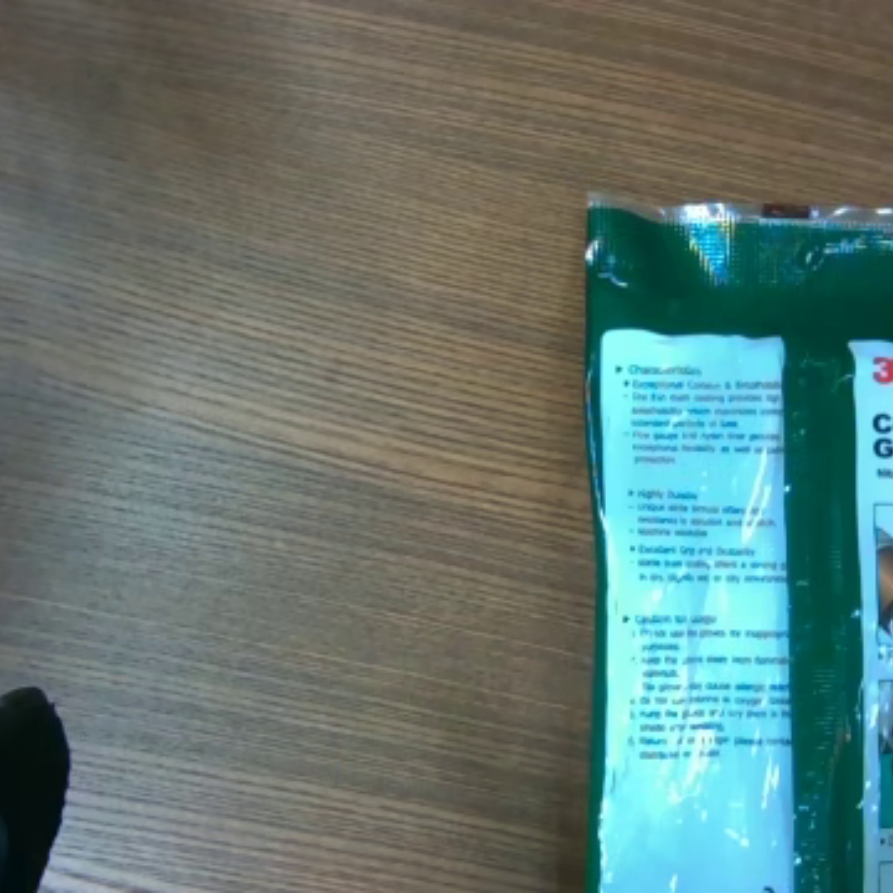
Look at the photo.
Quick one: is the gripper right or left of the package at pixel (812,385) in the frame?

left

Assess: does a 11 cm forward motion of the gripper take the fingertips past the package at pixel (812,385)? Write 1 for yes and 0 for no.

0

